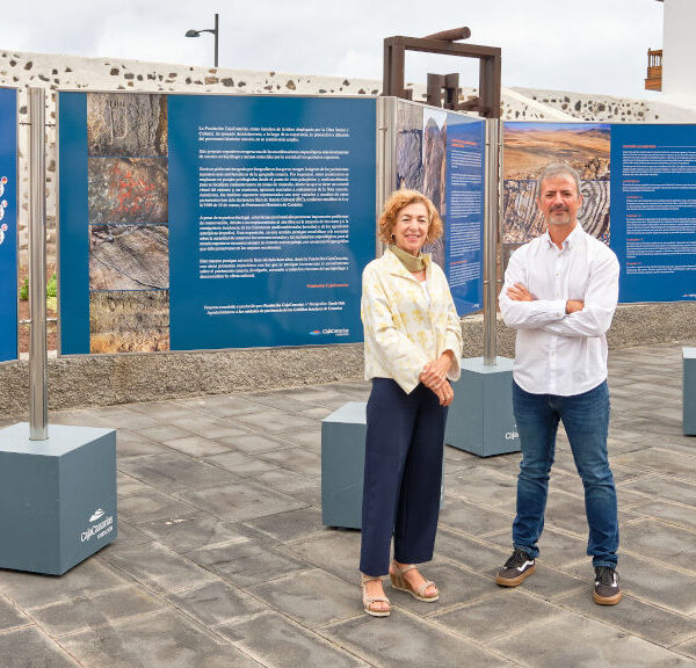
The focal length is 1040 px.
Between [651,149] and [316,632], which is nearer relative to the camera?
[316,632]

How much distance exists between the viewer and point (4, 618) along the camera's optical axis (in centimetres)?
366

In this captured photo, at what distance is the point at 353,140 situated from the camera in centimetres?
588

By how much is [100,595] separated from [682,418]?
14.5 ft

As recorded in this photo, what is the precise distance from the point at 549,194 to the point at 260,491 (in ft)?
7.70

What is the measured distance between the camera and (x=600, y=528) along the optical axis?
3863mm

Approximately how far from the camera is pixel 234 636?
349 centimetres

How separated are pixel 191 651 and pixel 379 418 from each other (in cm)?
100

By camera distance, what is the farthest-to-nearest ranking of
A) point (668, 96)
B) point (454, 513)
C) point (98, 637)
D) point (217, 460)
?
point (668, 96) > point (217, 460) > point (454, 513) > point (98, 637)

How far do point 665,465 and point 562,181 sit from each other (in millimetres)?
2691

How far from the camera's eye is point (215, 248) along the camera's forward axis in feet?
18.8

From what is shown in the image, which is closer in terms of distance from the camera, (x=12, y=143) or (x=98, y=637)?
(x=98, y=637)

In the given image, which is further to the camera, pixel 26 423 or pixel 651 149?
pixel 651 149

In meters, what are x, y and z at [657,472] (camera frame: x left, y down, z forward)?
(-1.71, 0.77, 5.76)

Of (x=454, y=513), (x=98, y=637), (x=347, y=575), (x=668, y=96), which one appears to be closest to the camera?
(x=98, y=637)

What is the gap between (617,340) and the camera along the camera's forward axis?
10617 millimetres

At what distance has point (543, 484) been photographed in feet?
13.1

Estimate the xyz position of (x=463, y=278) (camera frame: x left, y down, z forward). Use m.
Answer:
(-0.71, -0.34, 6.38)

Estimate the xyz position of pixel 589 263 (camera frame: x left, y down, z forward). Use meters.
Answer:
(-0.89, -0.26, 3.81)

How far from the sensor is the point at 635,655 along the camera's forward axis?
3.34 meters

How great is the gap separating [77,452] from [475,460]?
102 inches

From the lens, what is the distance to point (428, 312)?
3682 mm

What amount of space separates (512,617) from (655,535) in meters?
1.23
